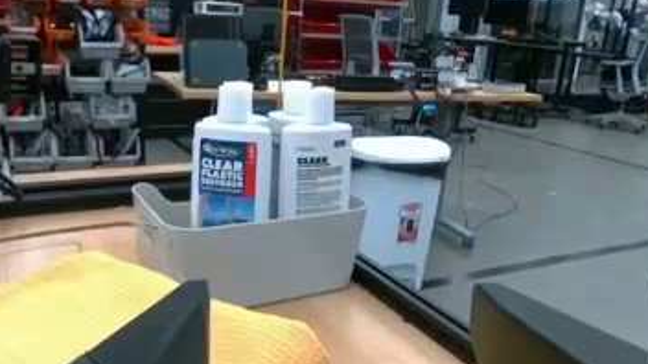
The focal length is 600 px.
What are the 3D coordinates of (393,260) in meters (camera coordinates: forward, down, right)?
(2.429, 0.320, 0.276)

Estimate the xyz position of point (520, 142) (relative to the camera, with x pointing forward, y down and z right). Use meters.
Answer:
(5.357, -0.343, 1.719)

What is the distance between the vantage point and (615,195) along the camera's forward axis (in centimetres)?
413.0

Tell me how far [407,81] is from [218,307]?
106.88 inches

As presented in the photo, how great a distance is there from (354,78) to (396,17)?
2484mm

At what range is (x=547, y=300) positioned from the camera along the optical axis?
101.14 inches

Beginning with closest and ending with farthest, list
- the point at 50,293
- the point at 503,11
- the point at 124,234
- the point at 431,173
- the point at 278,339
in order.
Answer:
the point at 278,339 → the point at 50,293 → the point at 124,234 → the point at 431,173 → the point at 503,11

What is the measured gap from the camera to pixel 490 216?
11.924 ft

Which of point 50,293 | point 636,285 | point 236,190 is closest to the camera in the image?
point 50,293

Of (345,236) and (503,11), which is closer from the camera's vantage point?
(345,236)

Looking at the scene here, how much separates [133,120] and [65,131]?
0.914 feet

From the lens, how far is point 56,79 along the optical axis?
224.1cm

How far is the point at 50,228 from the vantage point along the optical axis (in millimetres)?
655

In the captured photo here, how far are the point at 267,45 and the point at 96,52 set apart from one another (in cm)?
78.5

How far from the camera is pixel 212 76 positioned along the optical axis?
8.052 feet

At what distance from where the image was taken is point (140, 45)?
2.33 meters

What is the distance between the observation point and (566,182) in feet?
14.51

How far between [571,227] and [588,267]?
0.64 m

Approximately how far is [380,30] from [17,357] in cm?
446.1

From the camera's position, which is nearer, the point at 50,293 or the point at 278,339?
the point at 278,339

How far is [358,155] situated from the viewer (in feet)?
7.42

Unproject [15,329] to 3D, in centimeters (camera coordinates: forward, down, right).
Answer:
(29.5, 7.6, -15.9)
